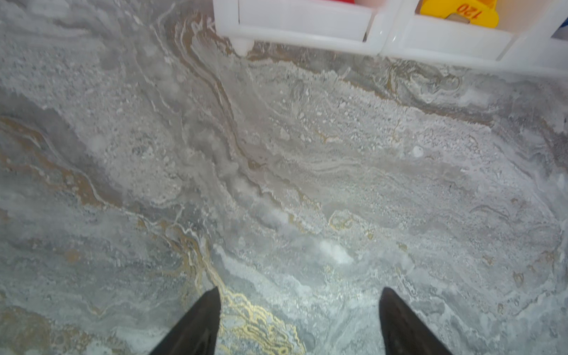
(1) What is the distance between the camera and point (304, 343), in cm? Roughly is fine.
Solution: 20 centimeters
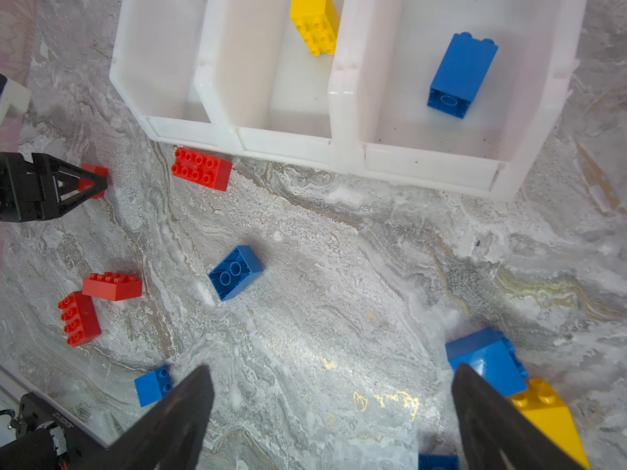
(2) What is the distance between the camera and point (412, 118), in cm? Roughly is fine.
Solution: 22 centimeters
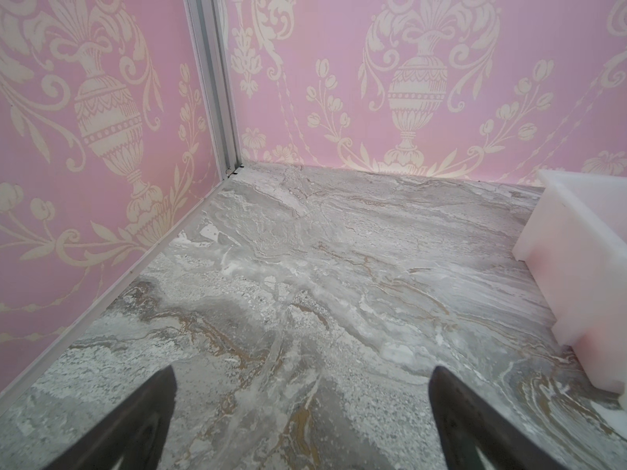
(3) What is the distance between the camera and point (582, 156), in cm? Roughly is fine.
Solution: 41 centimeters
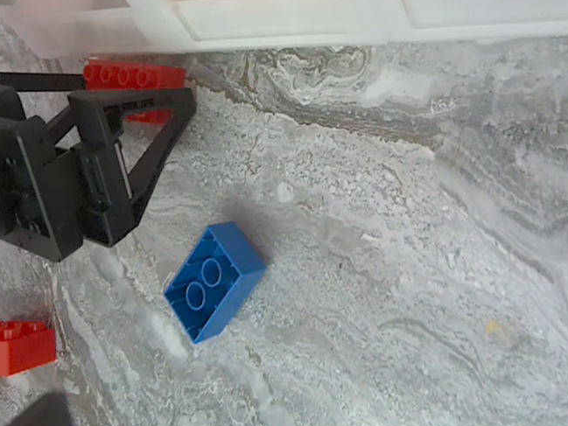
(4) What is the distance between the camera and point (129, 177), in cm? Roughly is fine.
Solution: 31 centimeters
